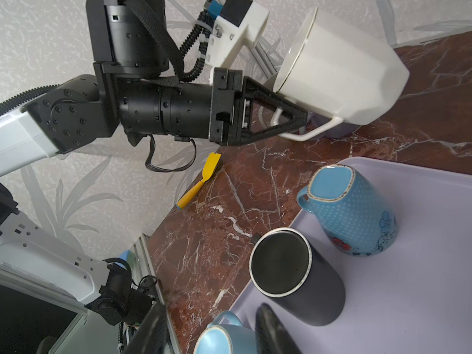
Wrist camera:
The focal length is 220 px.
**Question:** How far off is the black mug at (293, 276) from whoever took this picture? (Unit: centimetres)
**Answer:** About 24.0 centimetres

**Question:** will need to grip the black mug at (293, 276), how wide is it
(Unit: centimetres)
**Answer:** About 7.1 centimetres

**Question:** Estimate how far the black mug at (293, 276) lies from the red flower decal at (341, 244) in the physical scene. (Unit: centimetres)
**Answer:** About 9.6 centimetres

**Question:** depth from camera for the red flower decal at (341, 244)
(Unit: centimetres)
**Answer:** About 28.9 centimetres

